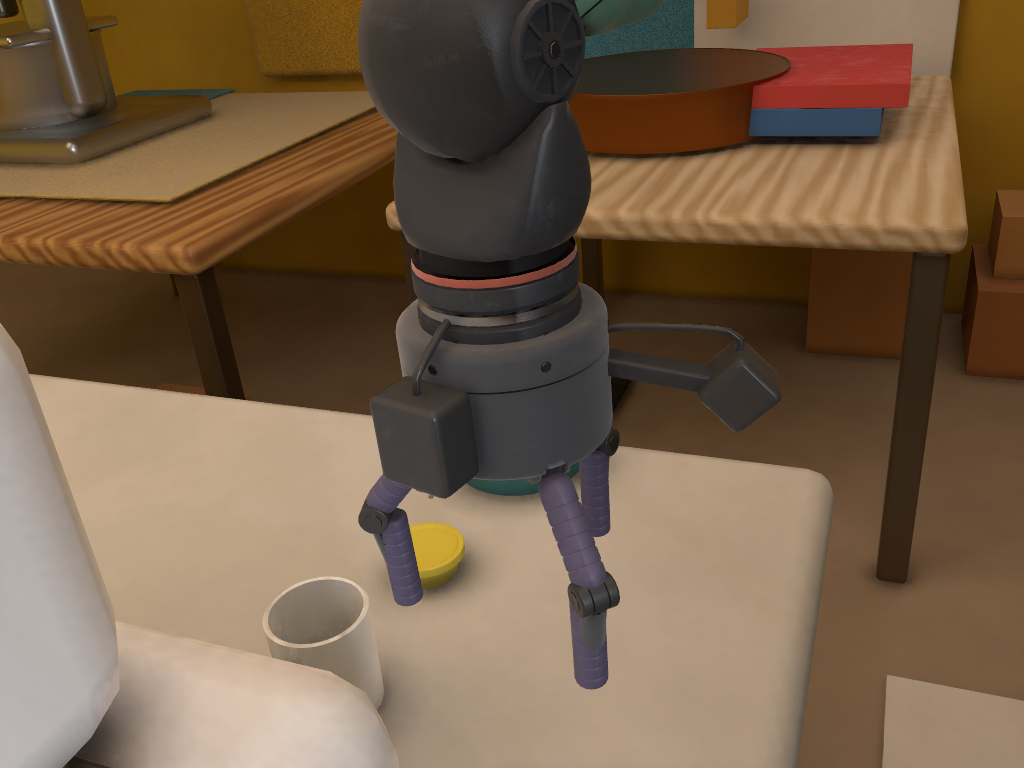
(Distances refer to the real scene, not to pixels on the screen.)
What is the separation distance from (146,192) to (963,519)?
6.506ft

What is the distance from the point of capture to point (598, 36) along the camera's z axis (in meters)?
2.97

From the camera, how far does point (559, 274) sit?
1.108 ft

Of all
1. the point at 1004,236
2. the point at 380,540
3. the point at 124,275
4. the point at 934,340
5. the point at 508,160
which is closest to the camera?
the point at 508,160

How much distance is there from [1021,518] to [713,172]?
1.04 metres

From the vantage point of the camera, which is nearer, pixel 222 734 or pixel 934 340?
pixel 222 734

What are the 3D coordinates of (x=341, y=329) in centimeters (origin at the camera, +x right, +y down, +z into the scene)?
(-60.9, -19.5, 336.3)

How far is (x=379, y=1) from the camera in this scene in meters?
0.30

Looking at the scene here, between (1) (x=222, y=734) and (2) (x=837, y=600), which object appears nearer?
(1) (x=222, y=734)

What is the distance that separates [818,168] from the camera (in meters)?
1.90

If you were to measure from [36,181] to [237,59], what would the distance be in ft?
4.75

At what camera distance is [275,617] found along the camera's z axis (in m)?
0.72

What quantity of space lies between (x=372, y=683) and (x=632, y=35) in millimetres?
2615

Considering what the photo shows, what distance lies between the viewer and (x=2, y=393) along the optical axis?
38.4cm

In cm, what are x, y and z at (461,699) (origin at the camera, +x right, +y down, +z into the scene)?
(-4.0, 25.0, 74.7)

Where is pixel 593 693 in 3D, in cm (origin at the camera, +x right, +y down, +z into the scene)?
(6.4, 24.3, 74.0)

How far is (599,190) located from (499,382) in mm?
1617

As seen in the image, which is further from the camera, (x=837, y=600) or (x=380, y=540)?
(x=837, y=600)

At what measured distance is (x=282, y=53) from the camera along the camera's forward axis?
340.2 centimetres

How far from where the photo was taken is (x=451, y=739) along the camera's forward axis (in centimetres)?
71.2

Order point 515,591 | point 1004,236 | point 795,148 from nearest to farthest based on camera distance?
1. point 515,591
2. point 795,148
3. point 1004,236

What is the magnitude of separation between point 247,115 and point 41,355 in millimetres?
1249

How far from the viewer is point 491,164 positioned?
1.038 ft
